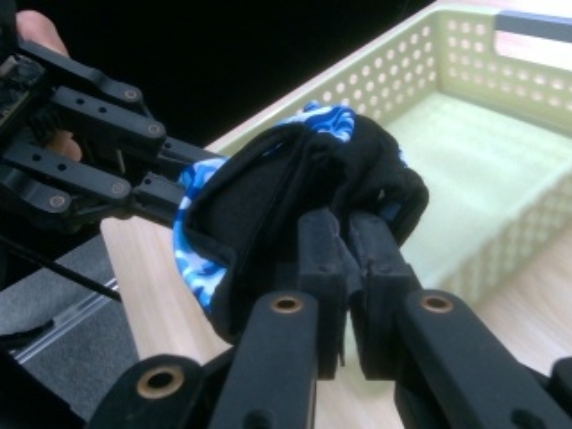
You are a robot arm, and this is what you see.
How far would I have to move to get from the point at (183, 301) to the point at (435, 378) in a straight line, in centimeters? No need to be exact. About 30 cm, straight-line.
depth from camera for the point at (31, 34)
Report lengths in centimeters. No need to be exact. 21 cm or so.
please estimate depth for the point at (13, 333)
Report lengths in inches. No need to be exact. It's roughly 51 in from the lens.
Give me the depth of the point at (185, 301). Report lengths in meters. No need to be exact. The depth is 0.33 m.
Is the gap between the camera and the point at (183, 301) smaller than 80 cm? Yes
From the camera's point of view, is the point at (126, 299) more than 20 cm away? Yes
